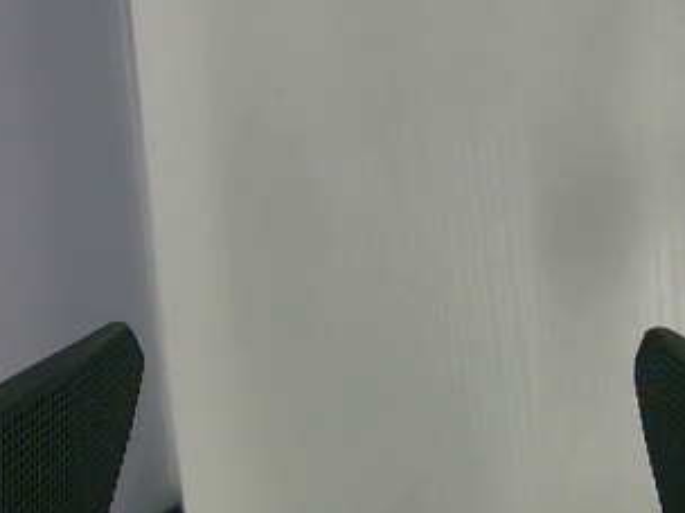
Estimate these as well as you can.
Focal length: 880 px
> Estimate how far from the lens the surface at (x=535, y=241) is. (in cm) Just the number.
30.1
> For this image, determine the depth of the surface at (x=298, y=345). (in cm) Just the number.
35.9
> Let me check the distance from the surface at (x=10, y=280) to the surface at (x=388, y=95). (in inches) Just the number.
7.4
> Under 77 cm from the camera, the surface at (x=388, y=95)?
Yes.
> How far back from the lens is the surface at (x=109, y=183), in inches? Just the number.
16.8
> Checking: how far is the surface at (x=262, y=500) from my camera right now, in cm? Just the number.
38.2
